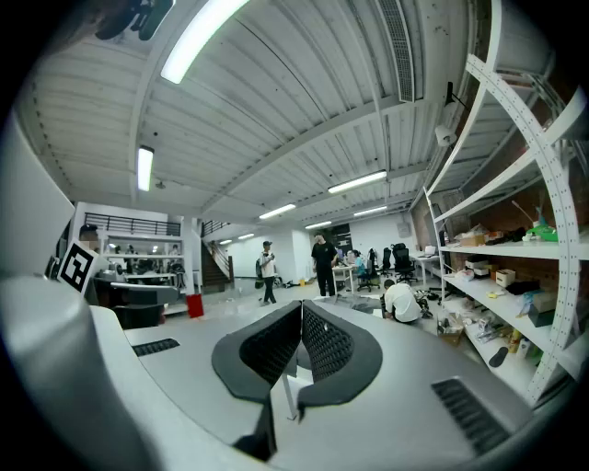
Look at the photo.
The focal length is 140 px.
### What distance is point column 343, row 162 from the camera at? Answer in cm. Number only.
256.2

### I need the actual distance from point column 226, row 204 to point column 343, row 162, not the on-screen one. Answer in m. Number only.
3.353

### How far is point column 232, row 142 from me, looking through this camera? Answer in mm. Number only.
1734

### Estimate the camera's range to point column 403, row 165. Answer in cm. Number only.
262.0

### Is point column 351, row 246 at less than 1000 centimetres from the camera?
Yes

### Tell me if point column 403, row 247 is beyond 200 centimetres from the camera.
Yes

